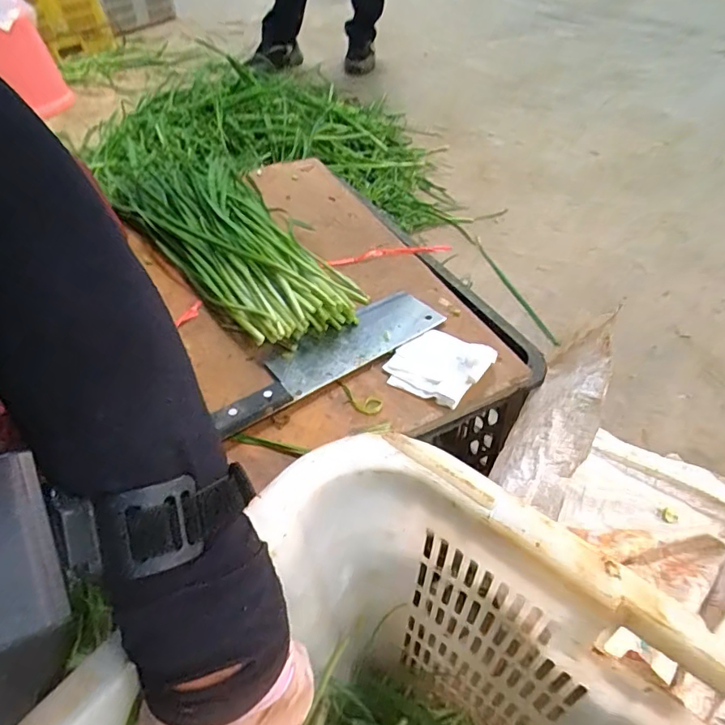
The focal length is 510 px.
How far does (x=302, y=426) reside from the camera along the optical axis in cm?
42.1

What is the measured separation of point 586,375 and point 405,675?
35.2 cm

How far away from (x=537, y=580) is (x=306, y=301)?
0.300 meters

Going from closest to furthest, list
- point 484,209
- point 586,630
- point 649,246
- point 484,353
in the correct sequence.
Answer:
point 586,630, point 484,353, point 649,246, point 484,209

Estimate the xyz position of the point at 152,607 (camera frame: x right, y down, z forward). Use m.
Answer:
(-0.087, 0.101, 0.210)

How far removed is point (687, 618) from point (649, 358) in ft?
2.248

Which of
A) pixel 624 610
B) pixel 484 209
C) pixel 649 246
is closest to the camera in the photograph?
pixel 624 610

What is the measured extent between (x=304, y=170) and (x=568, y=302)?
53.4cm

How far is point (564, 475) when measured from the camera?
1.234 feet

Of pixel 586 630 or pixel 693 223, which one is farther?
pixel 693 223

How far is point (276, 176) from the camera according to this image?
2.372 ft

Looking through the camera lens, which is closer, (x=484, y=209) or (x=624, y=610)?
(x=624, y=610)

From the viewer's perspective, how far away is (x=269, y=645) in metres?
0.226

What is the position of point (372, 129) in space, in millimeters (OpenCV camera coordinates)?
(23, -530, 1152)

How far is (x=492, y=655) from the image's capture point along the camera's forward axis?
0.379m

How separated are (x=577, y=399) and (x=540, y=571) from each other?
0.170 m

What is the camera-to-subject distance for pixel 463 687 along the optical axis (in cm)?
44.9

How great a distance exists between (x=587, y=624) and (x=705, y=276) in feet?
3.028

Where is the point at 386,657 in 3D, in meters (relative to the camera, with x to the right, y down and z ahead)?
(0.025, 0.304, 0.523)

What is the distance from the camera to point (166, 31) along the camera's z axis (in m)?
1.919

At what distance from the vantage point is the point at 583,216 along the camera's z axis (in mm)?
1047

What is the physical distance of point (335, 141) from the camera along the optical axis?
1.146 m

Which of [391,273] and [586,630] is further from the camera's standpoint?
[391,273]
